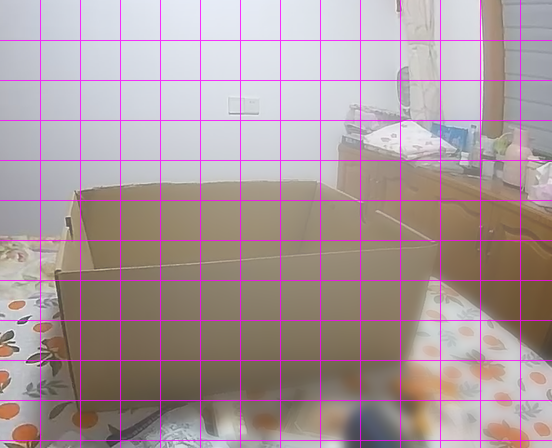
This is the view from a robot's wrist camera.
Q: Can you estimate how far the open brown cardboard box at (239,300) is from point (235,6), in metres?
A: 2.16 meters
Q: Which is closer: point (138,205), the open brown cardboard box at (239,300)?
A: the open brown cardboard box at (239,300)
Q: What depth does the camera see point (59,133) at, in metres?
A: 1.93 meters
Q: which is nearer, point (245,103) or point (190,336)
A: point (190,336)
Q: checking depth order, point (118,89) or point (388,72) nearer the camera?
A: point (118,89)
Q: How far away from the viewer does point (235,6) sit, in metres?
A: 2.09 meters
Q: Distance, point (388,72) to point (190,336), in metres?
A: 2.57 meters
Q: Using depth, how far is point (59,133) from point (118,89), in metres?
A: 0.37 meters
